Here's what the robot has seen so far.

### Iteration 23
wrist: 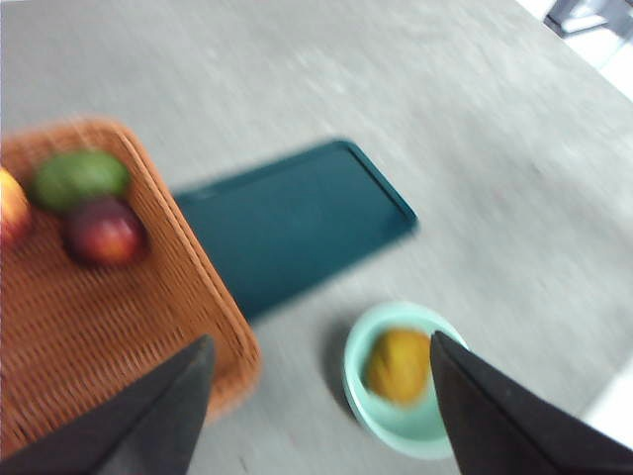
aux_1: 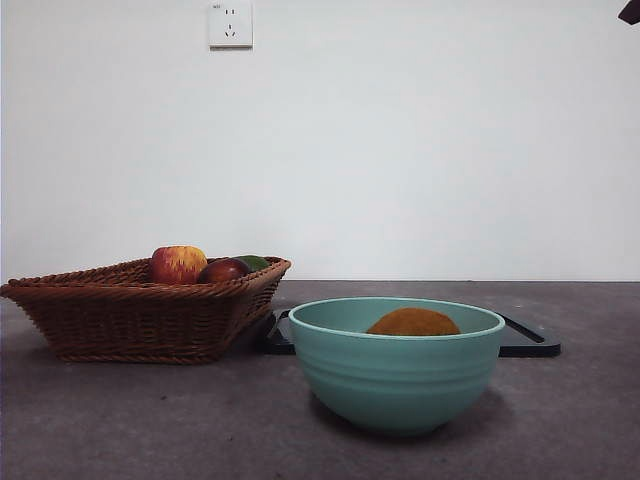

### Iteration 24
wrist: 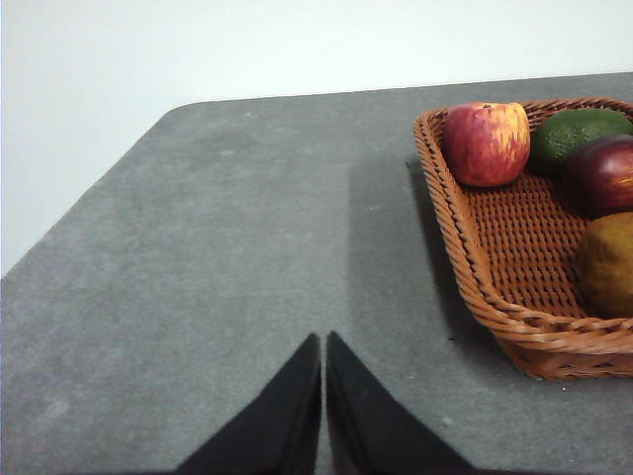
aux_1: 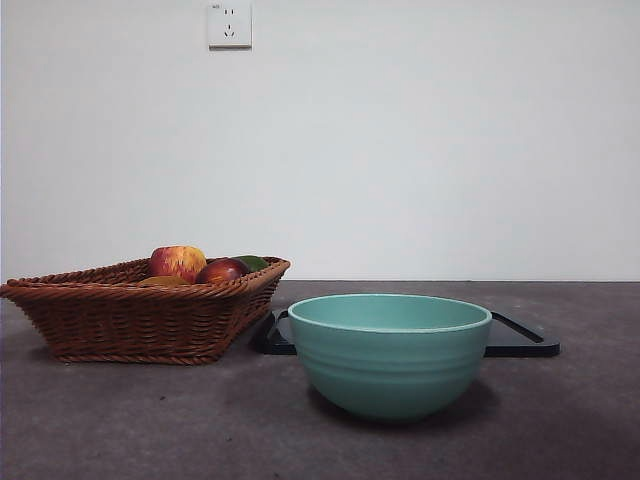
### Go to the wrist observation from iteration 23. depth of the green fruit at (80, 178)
About 382 millimeters from the camera.

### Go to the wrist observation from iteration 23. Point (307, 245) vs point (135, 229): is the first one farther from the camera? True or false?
true

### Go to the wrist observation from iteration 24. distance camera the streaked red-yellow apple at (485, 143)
Estimated at 357 millimeters.

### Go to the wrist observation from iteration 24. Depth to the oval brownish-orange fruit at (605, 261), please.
It's roughly 247 millimeters from the lens.

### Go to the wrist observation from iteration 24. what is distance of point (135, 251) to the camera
375 millimeters.

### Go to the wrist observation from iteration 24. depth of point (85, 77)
Point (85, 77) sits about 694 millimeters away.

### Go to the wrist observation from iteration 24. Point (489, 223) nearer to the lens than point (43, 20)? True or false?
true

